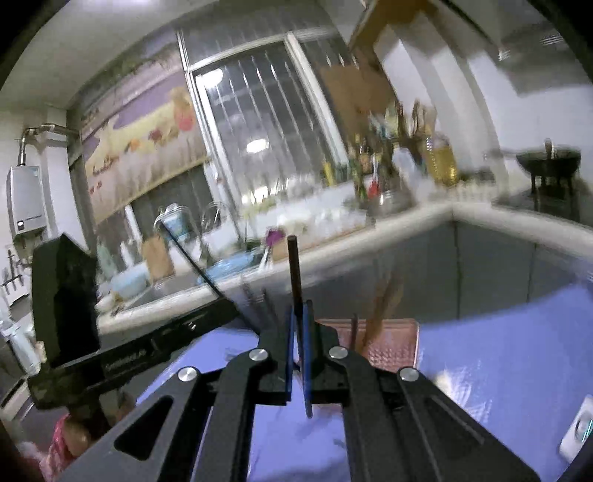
Tell me which of the spot at pixel (423, 104) and the spot at pixel (232, 196) is more distant from the lens.
Answer:
The spot at pixel (232, 196)
For the log: distance between the spot at pixel (232, 196) and the spot at pixel (341, 183)?
Answer:
640 millimeters
how far away is the spot at pixel (341, 183) from the camera in this shot
Answer:
1197 millimeters
I need to know if the spot at pixel (114, 168) is closer than 2300 millimeters to the camera. True or false?
Answer:
True
